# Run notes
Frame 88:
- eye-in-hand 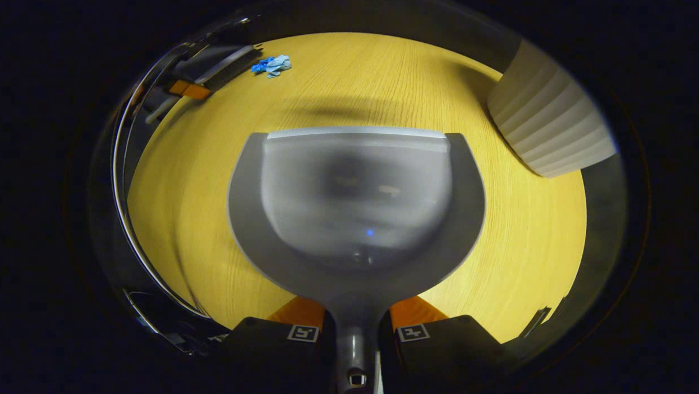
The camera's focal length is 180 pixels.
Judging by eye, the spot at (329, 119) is 166 mm from the camera.
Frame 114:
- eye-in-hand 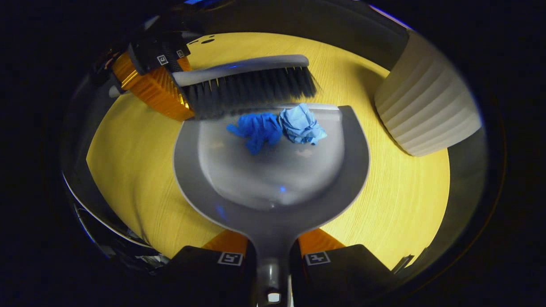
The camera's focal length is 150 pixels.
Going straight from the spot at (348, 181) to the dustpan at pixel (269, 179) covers 84 mm.
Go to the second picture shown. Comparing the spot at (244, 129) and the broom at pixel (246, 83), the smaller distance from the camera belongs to the broom at pixel (246, 83).
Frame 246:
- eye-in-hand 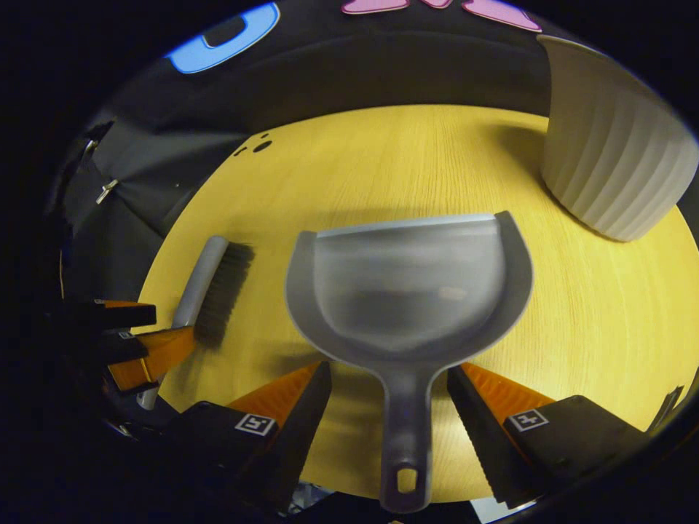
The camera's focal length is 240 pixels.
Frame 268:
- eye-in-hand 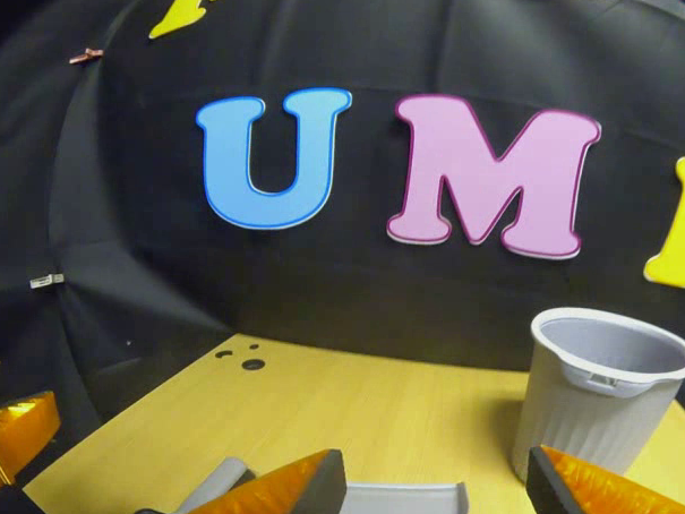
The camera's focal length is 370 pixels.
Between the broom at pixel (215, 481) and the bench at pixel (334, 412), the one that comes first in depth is the broom.
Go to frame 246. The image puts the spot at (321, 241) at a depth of 204 mm.
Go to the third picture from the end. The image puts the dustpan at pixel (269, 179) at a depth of 149 mm.
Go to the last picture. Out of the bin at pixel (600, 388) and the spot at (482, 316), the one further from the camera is the spot at (482, 316).
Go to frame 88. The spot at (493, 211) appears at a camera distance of 134 mm.
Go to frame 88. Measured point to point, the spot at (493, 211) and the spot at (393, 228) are 107 mm apart.
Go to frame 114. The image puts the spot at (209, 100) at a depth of 130 mm.
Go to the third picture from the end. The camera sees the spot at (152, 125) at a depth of 163 mm.
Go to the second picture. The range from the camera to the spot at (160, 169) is 146 mm.
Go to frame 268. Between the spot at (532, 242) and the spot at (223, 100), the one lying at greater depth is the spot at (223, 100).
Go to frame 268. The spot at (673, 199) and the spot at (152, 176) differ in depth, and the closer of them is the spot at (673, 199).
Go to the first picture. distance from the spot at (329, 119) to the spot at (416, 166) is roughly 100 mm
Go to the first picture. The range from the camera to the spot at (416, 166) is 147 mm.
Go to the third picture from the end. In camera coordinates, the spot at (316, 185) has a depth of 147 mm.
